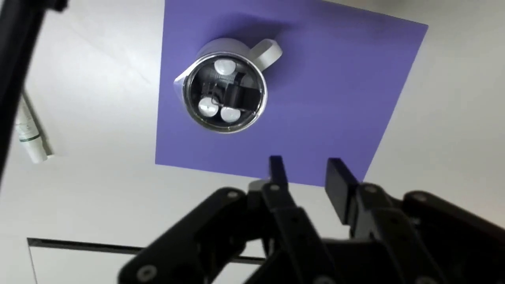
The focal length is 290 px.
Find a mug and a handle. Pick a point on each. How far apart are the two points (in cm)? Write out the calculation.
Mug: at (219, 86), depth ≈ 30.5 cm
Handle: at (265, 52), depth ≈ 29.1 cm
Gap across the image ≈ 5.7 cm
Depth gap = 30.5 - 29.1 = 1.4 cm
Distance = √(gap across the image² + depth gap²) = √(5.7² + 1.4²) = 5.9 cm
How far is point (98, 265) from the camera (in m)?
0.522
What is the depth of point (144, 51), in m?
0.359
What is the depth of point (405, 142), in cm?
44.4
